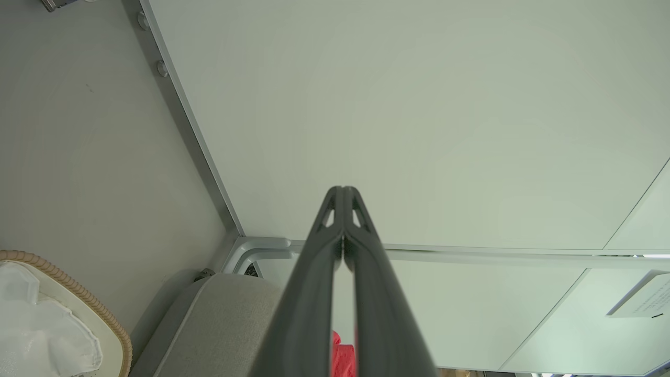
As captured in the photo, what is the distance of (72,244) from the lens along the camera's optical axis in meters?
0.408

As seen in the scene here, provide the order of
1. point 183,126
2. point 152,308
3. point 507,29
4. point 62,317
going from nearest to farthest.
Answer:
point 62,317, point 507,29, point 152,308, point 183,126

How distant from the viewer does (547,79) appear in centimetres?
44.0

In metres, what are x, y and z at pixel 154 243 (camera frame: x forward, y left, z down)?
(0.574, 0.412, 0.145)

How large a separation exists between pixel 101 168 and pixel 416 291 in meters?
0.909

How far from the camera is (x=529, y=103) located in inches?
18.53

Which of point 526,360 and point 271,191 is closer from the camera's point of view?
point 271,191

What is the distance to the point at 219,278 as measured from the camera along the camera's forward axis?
2.056 ft

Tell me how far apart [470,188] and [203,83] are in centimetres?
65.1

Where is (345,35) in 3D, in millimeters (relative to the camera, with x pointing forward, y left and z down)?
(457, -18, -260)

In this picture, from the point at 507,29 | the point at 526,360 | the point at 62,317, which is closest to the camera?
the point at 62,317

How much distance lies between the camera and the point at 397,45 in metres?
0.454

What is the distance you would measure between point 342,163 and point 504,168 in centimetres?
36.7

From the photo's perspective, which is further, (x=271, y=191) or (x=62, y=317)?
(x=271, y=191)

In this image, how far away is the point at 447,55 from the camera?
1.470ft

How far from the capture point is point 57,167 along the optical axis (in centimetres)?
38.8

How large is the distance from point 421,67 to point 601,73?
30.4 cm

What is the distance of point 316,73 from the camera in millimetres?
505

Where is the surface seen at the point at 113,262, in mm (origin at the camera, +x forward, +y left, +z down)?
(478, 427, 159)

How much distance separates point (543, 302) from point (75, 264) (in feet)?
4.063

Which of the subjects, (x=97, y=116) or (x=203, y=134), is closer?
(x=97, y=116)

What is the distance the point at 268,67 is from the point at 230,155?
255mm

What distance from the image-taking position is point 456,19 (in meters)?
0.412
